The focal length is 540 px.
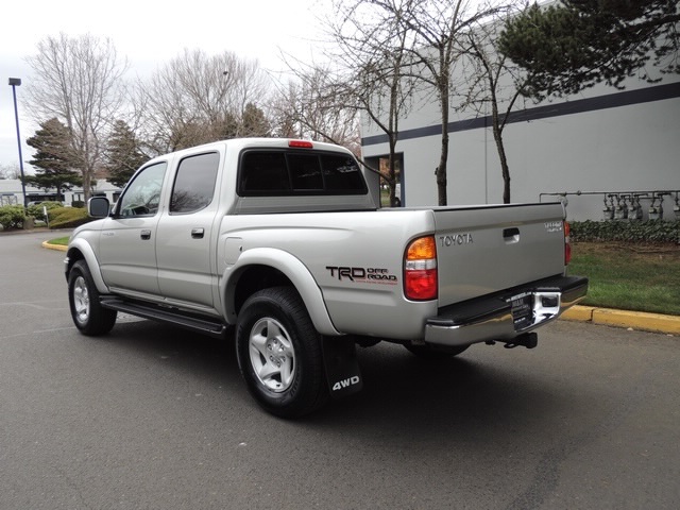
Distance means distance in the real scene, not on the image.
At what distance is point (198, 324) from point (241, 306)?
463mm

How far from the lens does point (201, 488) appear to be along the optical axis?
2920 mm

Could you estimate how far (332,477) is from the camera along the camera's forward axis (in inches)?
118

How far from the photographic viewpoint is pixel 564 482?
2867 mm

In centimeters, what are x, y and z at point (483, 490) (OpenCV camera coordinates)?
(76, 124, 282)

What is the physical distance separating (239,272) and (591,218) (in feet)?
38.6

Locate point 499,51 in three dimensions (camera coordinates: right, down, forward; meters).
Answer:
(2.98, -3.80, 9.98)

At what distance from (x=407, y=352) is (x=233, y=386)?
1.81 metres

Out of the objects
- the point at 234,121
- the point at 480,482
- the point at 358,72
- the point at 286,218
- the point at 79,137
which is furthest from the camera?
the point at 79,137

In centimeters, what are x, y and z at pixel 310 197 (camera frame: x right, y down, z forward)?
(-27, -53, 489)

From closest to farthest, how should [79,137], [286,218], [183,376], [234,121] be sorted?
[286,218], [183,376], [234,121], [79,137]

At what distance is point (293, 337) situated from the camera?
356 centimetres

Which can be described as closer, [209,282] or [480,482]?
[480,482]

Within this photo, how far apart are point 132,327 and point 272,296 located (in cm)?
370

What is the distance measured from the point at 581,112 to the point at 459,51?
4823mm

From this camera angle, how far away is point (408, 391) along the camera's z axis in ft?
14.0

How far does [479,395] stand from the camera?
4.14m

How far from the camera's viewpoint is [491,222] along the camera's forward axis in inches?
133

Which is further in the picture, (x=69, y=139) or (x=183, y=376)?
(x=69, y=139)

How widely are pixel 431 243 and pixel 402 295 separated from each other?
0.34m

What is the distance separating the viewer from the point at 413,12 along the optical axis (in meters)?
9.49

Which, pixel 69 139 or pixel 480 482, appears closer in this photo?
pixel 480 482

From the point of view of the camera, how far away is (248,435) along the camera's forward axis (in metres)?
3.55
